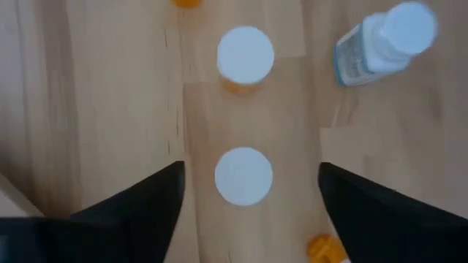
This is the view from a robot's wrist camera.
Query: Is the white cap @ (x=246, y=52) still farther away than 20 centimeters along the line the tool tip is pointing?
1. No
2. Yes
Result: 1
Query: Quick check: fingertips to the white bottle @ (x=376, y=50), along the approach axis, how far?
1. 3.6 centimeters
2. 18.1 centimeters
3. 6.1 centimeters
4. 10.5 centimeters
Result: 4
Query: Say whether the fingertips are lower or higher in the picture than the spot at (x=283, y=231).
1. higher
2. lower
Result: 1
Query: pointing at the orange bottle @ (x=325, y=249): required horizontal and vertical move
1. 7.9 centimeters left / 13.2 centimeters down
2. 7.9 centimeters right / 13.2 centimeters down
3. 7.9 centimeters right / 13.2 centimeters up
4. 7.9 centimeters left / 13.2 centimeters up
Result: 2
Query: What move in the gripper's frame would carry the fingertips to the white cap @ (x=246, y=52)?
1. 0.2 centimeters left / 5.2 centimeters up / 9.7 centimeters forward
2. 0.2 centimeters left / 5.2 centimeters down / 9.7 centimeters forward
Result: 1
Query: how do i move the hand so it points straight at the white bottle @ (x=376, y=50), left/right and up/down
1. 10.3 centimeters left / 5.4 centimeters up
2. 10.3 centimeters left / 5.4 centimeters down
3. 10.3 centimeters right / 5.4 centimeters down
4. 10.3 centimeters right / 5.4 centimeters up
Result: 4
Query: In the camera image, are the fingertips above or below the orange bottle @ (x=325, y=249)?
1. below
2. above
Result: 2
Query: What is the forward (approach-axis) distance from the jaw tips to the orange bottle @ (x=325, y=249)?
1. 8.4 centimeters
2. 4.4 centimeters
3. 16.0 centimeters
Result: 1
